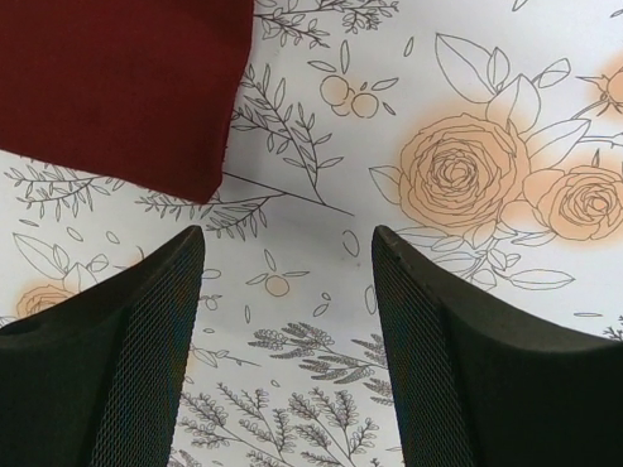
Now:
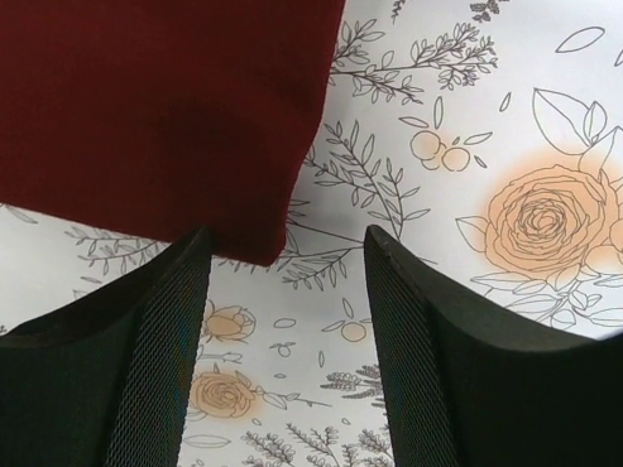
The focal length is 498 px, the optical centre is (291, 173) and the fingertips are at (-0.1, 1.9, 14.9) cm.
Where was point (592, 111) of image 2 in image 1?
[494, 58]
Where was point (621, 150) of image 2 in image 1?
[526, 99]
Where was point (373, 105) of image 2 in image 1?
[282, 48]
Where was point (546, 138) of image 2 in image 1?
[452, 85]
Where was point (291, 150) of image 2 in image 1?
[223, 88]
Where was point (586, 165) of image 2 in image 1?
[494, 115]
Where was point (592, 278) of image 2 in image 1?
[508, 236]
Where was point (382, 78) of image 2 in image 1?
[289, 22]
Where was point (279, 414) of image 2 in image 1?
[210, 372]
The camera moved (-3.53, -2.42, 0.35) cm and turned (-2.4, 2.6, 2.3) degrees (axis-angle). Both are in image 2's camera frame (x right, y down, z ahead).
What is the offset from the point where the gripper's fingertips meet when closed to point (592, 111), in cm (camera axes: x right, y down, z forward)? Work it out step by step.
Match in image 1: (494, 58)
Lens distortion: small
Corrected for the turn = (494, 58) rotated by (2.4, -2.6, -2.3) degrees = (465, 30)
Disparity in x = 465 - 592 = -127 px
Pixels from centre = 465 - 291 = 174 px
Depth = (focal length · move right - pixels from centre · move ahead) / disparity = (498 · (-3.53) - 174 · 0.35) / (-127) = (-1757.94 - 60.9) / (-127) = -1818.84 / (-127) = 14.3 cm
Right of the camera = (x - centre x) · depth / focal length = (592 - 291) · 14.3 / 498 = 8.6 cm
Down from the camera = (y - centre y) · depth / focal length = (111 - 173) · 14.3 / 498 = -1.8 cm
Offset = (right, down, depth) - fingertips = (8.6, -1.8, 14.3) - (-0.1, 1.9, 14.9) = (8.7, -3.7, -0.6) cm
Is that point where the fingertips would close? no
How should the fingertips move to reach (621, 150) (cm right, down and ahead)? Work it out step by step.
Match in image 1: (526, 99)
Lens distortion: small
Corrected for the turn = (526, 99) rotated by (2.4, -2.6, -2.3) degrees = (497, 70)
Disparity in x = 497 - 621 = -124 px
Pixels from centre = 497 - 291 = 206 px
Depth = (focal length · move right - pixels from centre · move ahead) / disparity = (498 · (-3.53) - 206 · 0.35) / (-124) = (-1757.94 - 72.1) / (-124) = -1830.04 / (-124) = 14.8 cm
Right of the camera = (x - centre x) · depth / focal length = (621 - 291) · 14.8 / 498 = 9.8 cm
Down from the camera = (y - centre y) · depth / focal length = (150 - 173) · 14.8 / 498 = -0.7 cm
Offset = (right, down, depth) - fingertips = (9.8, -0.7, 14.8) - (-0.1, 1.9, 14.9) = (9.9, -2.6, -0.1) cm
Is that point where the fingertips would close? no
